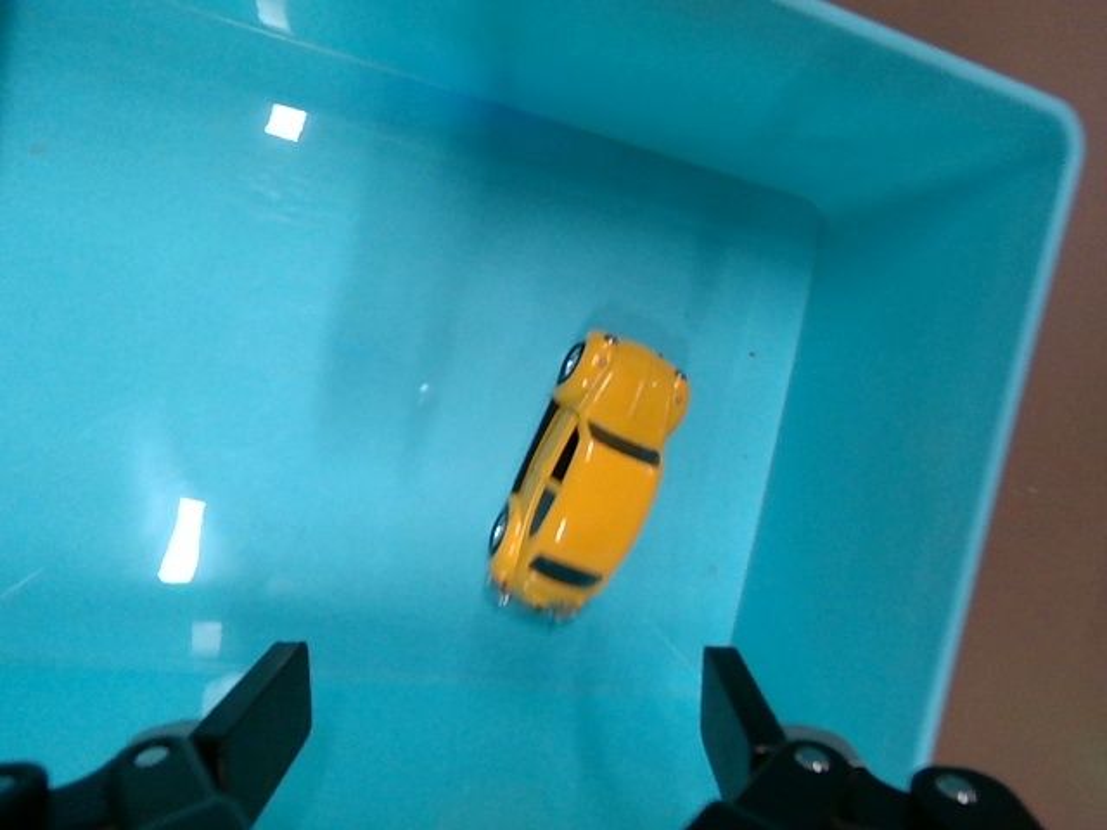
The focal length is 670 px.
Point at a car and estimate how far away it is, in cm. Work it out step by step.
Position in the image: (590, 485)
Edges: (533, 609), (644, 348)
Apparent size = sqrt((644 - 533)^2 + (609 - 348)^2) = 284 px
Actual size: about 11.0 cm
Distance = focal length * actual size / apparent size = 670 * 11.0 / 284 = 26.0 cm
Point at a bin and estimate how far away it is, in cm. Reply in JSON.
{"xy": [898, 433], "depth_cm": 23.5}
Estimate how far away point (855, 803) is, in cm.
9.7
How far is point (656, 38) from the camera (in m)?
0.187
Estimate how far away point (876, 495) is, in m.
0.239
